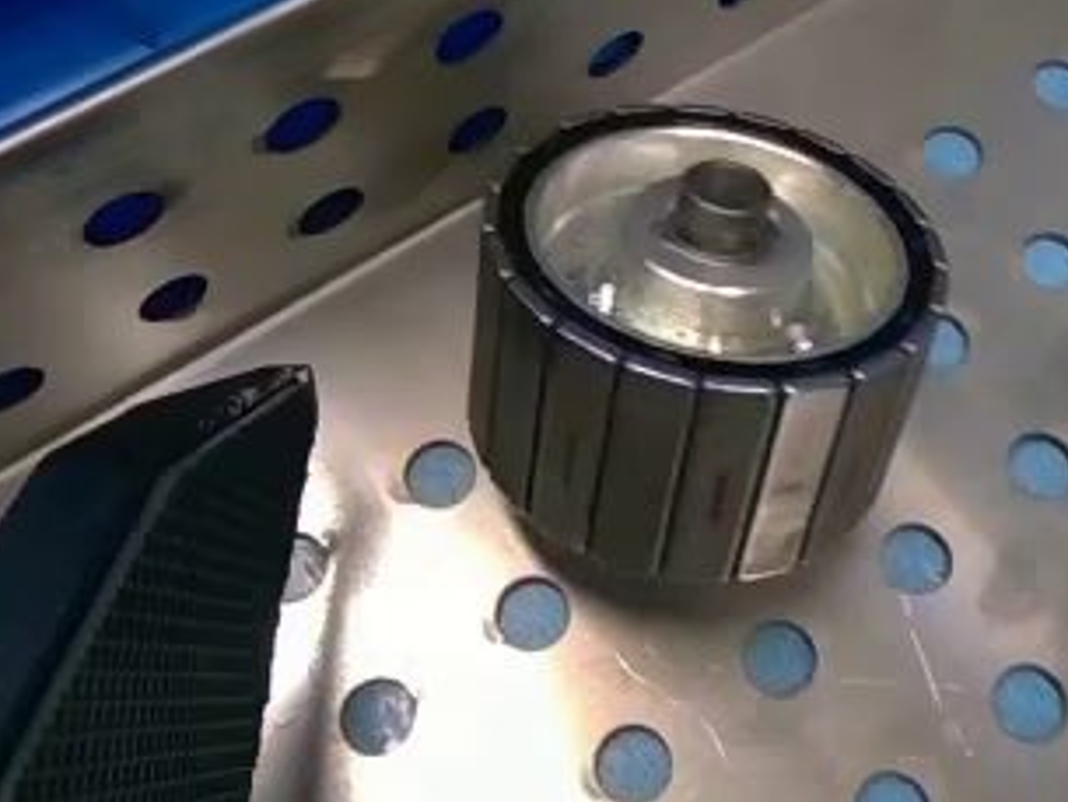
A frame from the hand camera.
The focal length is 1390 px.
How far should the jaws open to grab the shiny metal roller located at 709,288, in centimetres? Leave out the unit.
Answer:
3.5
